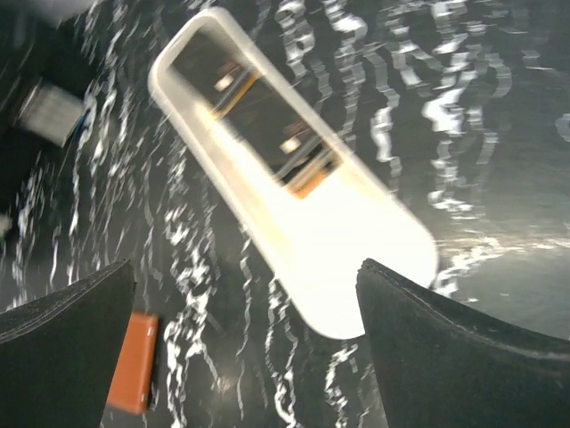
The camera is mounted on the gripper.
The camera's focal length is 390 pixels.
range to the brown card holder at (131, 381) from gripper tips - 359 millimeters.
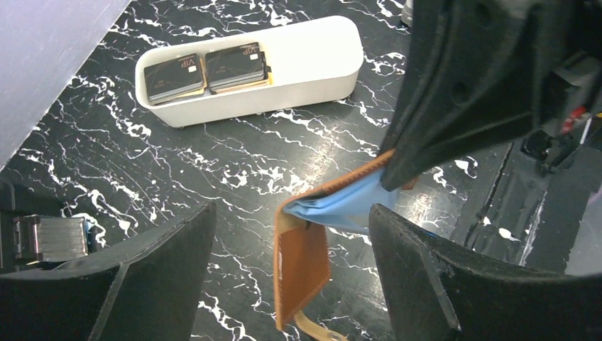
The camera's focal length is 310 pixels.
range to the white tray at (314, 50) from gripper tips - 449 millimeters.
